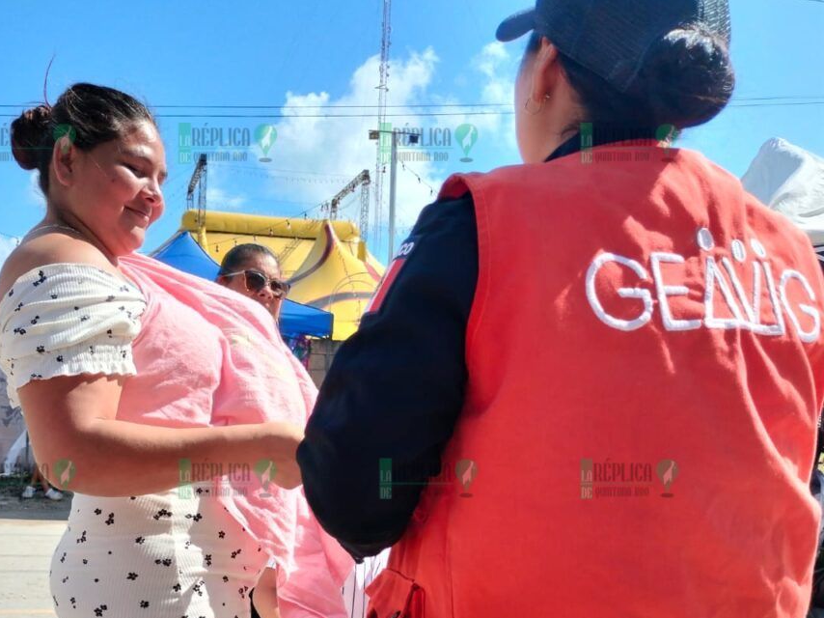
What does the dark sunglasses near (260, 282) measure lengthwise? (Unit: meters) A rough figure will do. Around 0.15 meters long.
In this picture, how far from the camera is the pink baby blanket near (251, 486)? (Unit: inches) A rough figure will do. 83 inches or so.
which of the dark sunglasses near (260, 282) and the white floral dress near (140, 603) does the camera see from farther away The dark sunglasses is further.
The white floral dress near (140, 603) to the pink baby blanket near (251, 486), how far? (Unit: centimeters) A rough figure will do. approx 24 centimeters
